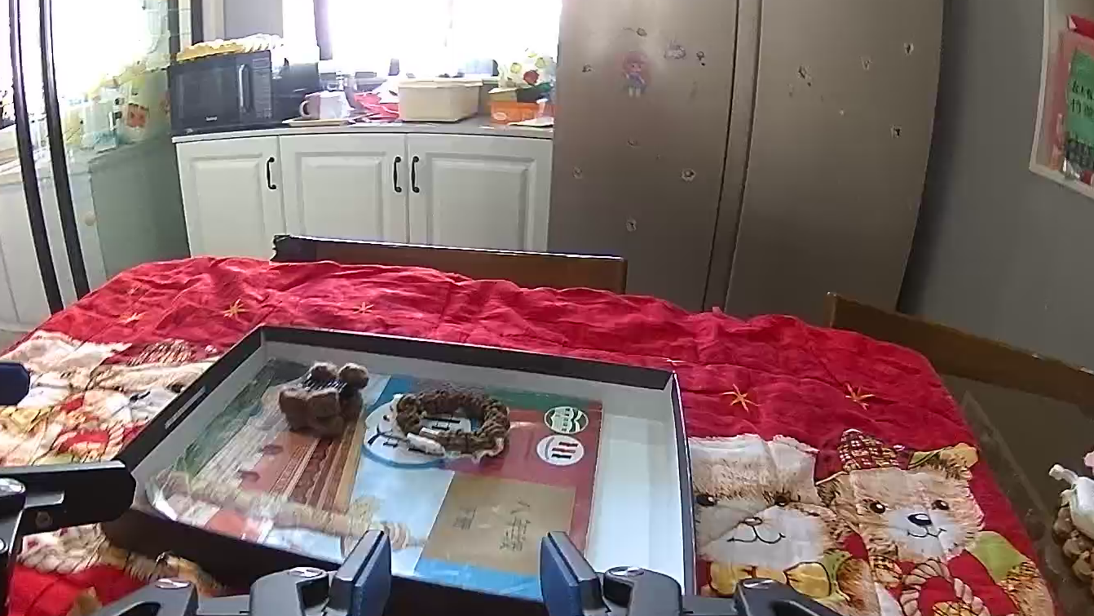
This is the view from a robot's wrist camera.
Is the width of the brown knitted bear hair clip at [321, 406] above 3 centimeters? Yep
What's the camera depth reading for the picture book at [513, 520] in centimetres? 33.1 centimeters
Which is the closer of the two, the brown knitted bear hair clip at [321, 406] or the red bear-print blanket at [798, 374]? The brown knitted bear hair clip
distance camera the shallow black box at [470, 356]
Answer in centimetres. 43.6 centimeters
